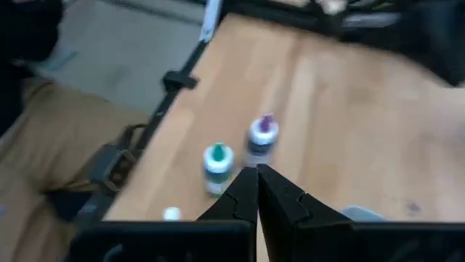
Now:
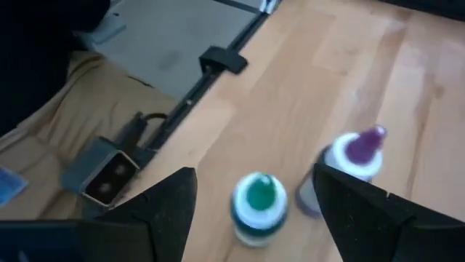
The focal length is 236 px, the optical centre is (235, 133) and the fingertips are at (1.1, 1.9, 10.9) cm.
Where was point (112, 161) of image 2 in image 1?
[120, 158]
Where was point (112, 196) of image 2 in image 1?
[121, 183]
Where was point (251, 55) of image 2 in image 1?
[200, 74]
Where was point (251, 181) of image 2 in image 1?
[212, 146]
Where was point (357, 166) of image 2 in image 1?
[263, 134]
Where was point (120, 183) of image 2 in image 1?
[124, 174]
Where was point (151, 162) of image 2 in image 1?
[140, 158]
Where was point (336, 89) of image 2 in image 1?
[260, 94]
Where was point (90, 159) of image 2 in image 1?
[105, 158]
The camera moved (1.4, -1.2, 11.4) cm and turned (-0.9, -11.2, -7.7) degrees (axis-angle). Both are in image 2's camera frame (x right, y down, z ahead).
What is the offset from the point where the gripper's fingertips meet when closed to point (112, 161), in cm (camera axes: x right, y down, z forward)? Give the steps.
Match in image 1: (120, 158)
Lens distortion: small
Corrected for the turn = (120, 158) rotated by (0.9, 11.2, 7.7) degrees = (171, 141)
Disparity in x = 171 − 112 = 59 px
Pixels from centre = 171 − 235 = -64 px
Depth = (focal length × move right − pixels from centre × move ahead) / disparity = (236 × 1.4 − (-64) × 11.4) / 59 = (330.4 − (-729.6)) / 59 = 1060 / 59 = 18.0 cm
Right of the camera = (x − centre x) × depth / focal length = (112 − 235) × 18.0 / 236 = -9.4 cm
Down from the camera = (y − centre y) × depth / focal length = (161 − 133) × 18.0 / 236 = 2.1 cm
From the fingertips = (right, down, depth) − fingertips = (-9.4, 2.1, 18.0) − (1.1, 1.9, 10.9) = (-10.5, 0.2, 7.1) cm
Is that point where the fingertips would close? no
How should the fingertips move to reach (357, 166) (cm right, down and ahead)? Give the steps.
Match in image 1: (263, 134)
Lens distortion: small
Corrected for the turn = (263, 134) rotated by (0.9, 11.2, 7.7) degrees = (311, 137)
Disparity in x = 311 − 357 = -46 px
Pixels from centre = 311 − 235 = 76 px
Depth = (focal length × move right − pixels from centre × move ahead) / disparity = (236 × 1.4 − 76 × 11.4) / (-46) = (330.4 − 866.4) / (-46) = -536 / (-46) = 11.7 cm
Right of the camera = (x − centre x) × depth / focal length = (357 − 235) × 11.7 / 236 = 6.0 cm
Down from the camera = (y − centre y) × depth / focal length = (166 − 133) × 11.7 / 236 = 1.6 cm
From the fingertips = (right, down, depth) − fingertips = (6.0, 1.6, 11.7) − (1.1, 1.9, 10.9) = (4.9, -0.3, 0.8) cm
Is that point where the fingertips would close? no
